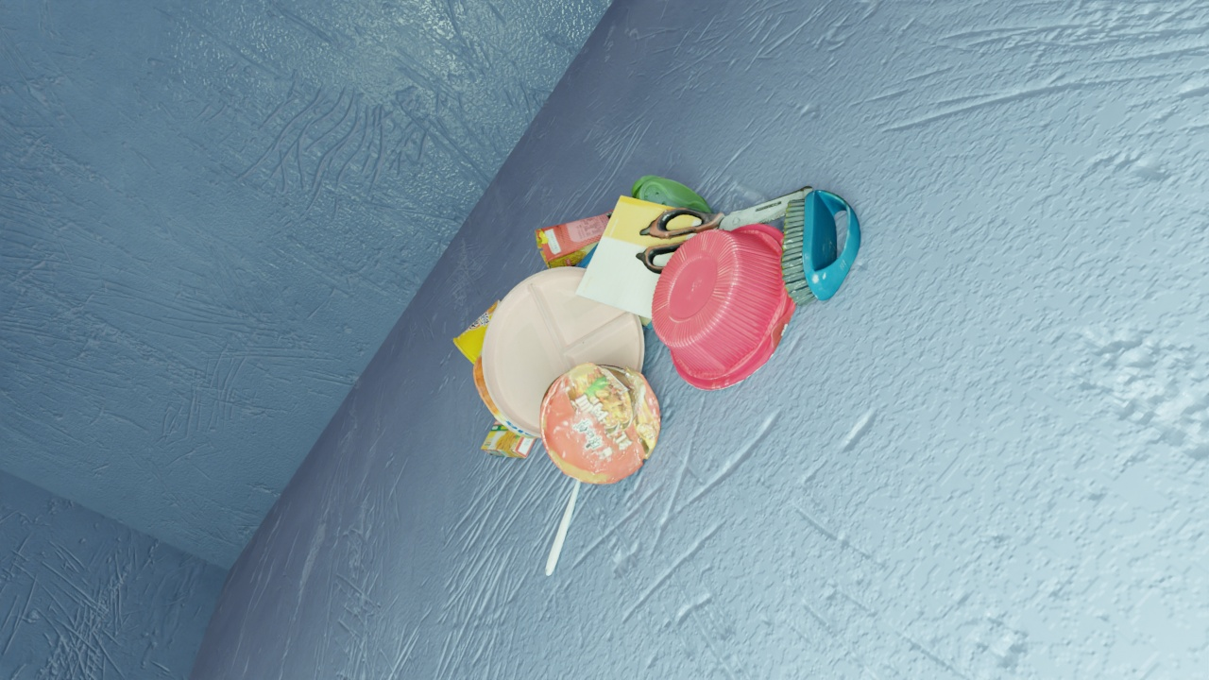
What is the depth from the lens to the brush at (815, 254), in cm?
85.2
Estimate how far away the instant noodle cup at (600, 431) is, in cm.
101.0
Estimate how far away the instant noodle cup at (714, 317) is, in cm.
92.7
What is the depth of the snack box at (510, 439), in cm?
137.0
